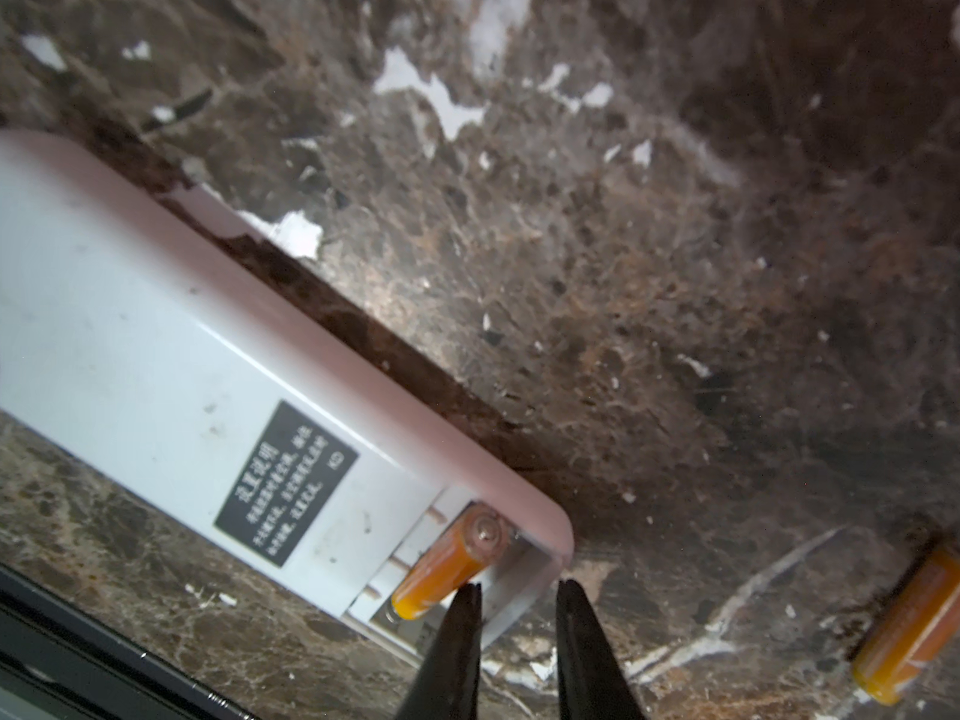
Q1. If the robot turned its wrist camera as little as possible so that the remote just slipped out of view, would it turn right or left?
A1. Right.

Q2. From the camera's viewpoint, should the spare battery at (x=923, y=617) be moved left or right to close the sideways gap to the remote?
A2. Left.

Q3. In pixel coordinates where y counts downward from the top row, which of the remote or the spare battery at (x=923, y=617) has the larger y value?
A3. The spare battery.

